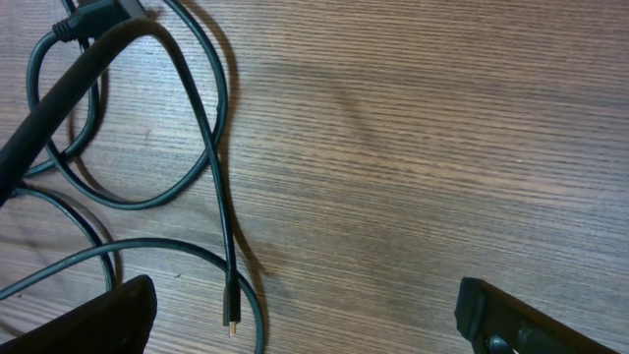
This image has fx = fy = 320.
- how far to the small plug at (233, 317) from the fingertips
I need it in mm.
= 110
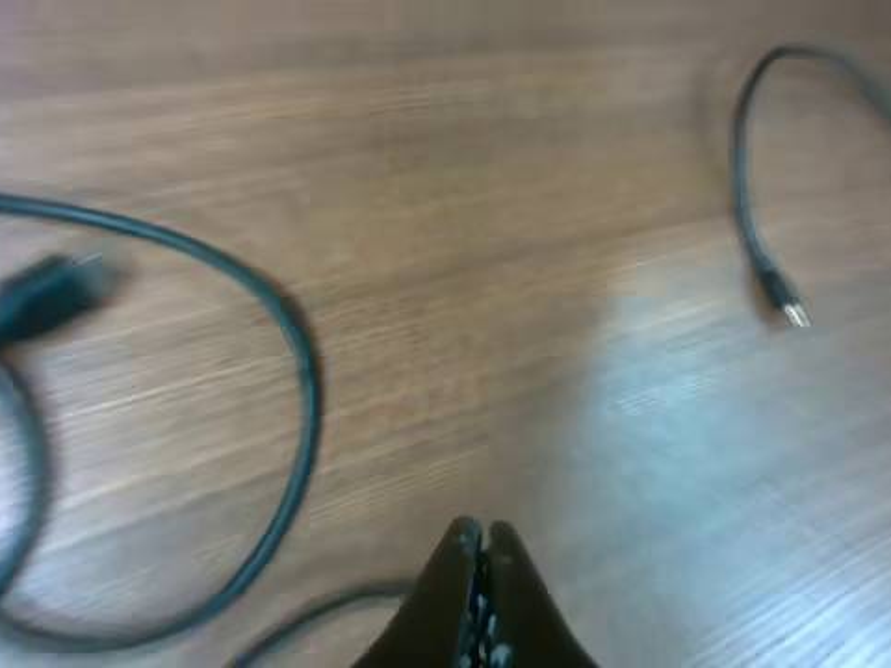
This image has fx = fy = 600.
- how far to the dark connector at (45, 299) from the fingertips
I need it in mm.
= 178
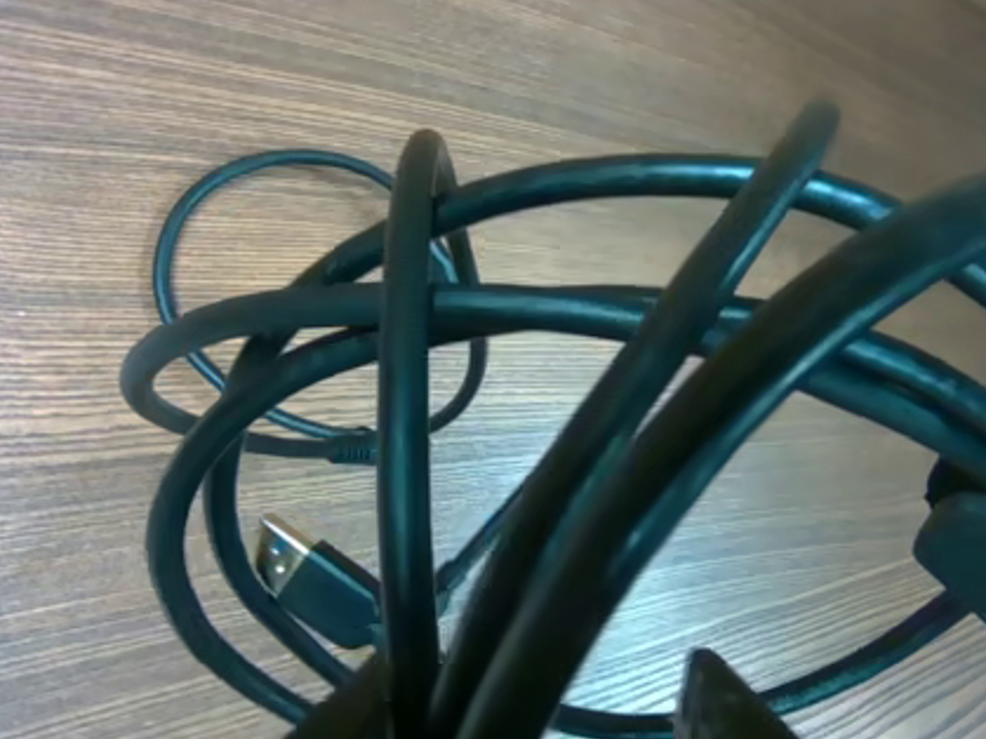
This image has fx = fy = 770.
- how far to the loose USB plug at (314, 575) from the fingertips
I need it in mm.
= 76
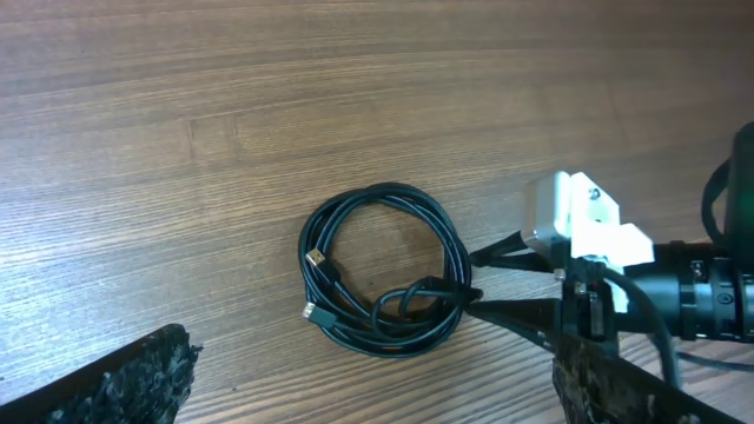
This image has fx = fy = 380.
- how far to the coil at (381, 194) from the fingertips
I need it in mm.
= 246
